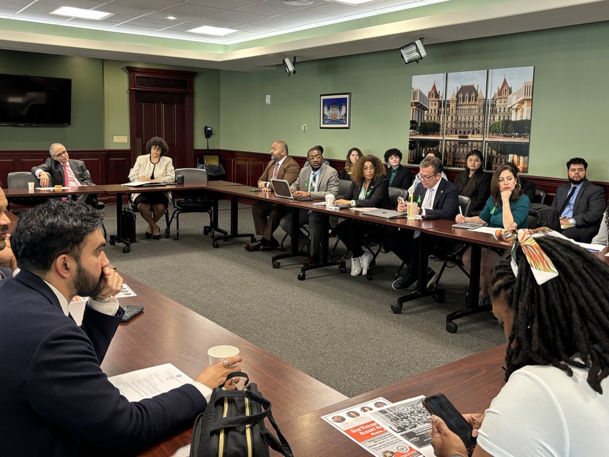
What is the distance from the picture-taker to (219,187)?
7362mm

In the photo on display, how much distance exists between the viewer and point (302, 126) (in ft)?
32.0

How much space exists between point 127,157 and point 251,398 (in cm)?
978

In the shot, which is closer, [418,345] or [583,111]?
[418,345]

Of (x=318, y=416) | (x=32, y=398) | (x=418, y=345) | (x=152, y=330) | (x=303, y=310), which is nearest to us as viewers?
(x=32, y=398)

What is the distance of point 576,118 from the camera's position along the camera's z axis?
20.3 feet

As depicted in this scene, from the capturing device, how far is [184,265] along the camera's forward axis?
20.1 ft

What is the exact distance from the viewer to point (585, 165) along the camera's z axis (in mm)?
5910

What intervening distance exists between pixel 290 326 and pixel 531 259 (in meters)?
3.31

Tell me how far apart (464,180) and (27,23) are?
6.48 metres

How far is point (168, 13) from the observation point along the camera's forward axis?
24.7 ft

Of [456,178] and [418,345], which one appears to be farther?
[456,178]

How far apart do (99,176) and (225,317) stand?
6.68 m

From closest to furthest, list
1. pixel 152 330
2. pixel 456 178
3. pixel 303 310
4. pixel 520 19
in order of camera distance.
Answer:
pixel 152 330, pixel 303 310, pixel 520 19, pixel 456 178

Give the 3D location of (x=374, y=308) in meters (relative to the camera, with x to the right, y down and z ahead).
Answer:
(0.58, 0.66, 4.75)

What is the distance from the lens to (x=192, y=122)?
11161mm

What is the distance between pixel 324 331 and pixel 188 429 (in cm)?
278

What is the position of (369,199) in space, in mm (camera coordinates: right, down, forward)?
(657, -293, 5836)

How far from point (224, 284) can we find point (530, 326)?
449cm

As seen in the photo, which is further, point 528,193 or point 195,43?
point 195,43

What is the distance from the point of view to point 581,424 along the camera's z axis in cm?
100

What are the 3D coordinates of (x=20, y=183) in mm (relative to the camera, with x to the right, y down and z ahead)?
(-3248, -515, 6619)

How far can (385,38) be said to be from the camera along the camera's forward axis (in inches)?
276
